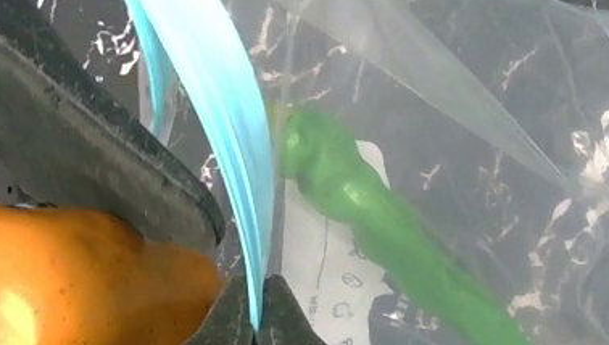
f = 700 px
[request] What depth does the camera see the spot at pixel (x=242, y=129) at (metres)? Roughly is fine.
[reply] 0.12 m
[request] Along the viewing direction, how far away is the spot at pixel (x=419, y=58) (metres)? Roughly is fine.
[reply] 0.37 m
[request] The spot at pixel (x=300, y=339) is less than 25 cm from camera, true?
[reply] yes
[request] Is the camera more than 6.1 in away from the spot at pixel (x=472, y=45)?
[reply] yes
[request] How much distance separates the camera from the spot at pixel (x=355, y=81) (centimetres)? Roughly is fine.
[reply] 38 cm
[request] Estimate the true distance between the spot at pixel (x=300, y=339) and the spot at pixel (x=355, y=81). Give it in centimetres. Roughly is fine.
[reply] 29 cm
